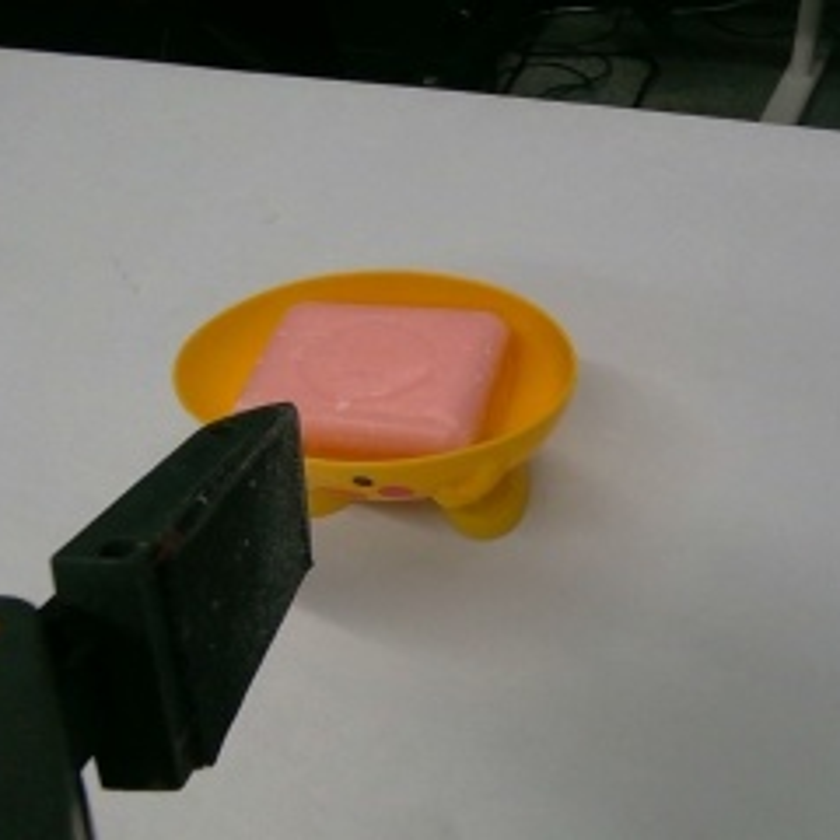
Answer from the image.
**Question:** what is distance of the pink soap bar to the camera
(in centimeters) Round it. Leave out the unit.
**Answer:** 22

**Question:** Is the pink soap bar's width bigger than 12 cm? Write 1 for yes and 0 for no.
**Answer:** 0

